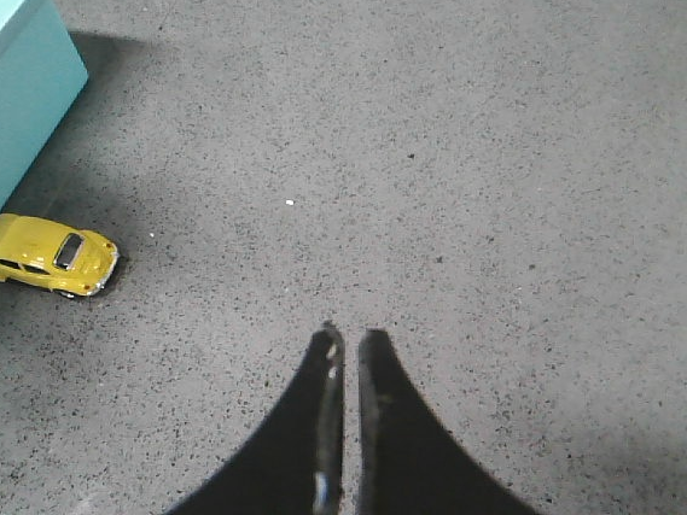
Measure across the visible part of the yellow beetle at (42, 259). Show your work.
Real size ≈ 4.5 cm
Edge pixels: (36, 286), (51, 221)
Apparent size = √((51 - 36)² + (286 - 221)²) = 67 px
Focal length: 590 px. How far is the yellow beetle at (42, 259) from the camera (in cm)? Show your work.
Depth = focal length × real size / apparent size = 590 × 4.5 / 67 = 39.6 cm
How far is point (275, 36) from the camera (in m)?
0.544
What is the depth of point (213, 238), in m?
0.431
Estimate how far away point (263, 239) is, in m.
0.426
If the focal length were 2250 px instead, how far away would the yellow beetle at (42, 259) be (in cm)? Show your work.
Depth = focal length × real size / apparent size = 2250 × 4.5 / 67 = 151.1 cm
